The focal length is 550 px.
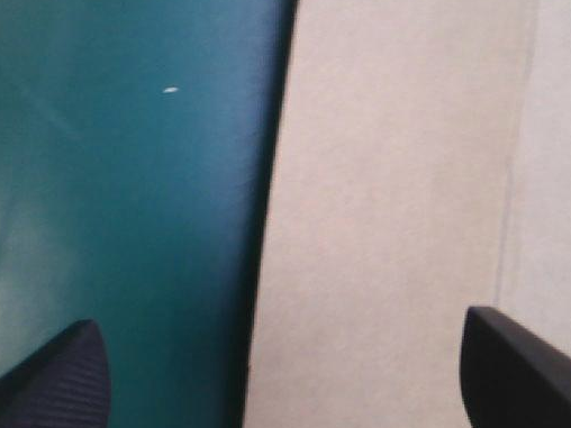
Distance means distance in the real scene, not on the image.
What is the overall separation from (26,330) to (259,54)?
130mm

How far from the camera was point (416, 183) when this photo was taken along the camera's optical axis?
0.22 metres

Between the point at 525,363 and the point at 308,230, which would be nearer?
the point at 525,363

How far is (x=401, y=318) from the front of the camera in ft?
0.69

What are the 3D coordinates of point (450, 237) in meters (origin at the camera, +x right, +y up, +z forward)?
(0.064, -0.009, 0.217)

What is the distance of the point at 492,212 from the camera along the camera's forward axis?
220mm

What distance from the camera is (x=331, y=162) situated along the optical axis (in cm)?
21.0

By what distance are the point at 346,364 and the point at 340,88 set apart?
4.09 inches

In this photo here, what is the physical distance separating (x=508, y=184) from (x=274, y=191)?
0.306ft

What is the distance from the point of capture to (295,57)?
0.21 meters

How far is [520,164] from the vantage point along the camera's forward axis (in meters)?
0.22

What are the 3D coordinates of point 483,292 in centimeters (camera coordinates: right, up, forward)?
(7.7, -3.1, 21.8)

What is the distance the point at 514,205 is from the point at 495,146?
0.02 meters

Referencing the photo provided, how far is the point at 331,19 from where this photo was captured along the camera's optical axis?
0.698ft

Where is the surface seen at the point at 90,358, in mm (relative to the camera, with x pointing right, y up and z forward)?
(-38, -28, 109)

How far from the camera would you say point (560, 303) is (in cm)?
22.3

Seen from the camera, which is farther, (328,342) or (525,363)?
(328,342)

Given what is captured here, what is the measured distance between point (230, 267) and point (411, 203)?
0.07 m

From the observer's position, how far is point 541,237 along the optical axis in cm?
22.3

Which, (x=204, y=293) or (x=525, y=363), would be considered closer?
(x=525, y=363)

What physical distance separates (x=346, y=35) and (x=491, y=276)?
10.9cm
